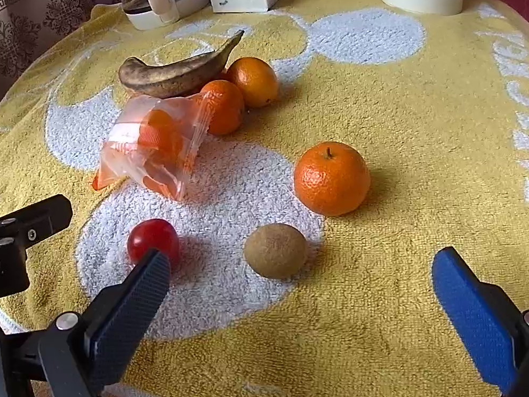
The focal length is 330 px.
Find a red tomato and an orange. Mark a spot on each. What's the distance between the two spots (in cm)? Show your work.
Red tomato: at (158, 235), depth ≈ 15.1 cm
Orange: at (329, 177), depth ≈ 15.9 cm
Difference in the image plane ≈ 9.0 cm
Depth difference = 15.9 − 15.1 = 0.8 cm
Total distance = √(difference in the image plane² + depth difference²) = √(9.0² + 0.8²) = 9.0 cm
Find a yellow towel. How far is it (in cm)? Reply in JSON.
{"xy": [347, 357], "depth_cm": 11.8}
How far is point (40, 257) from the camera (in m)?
0.160
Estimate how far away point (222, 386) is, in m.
0.112
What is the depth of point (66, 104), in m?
0.308
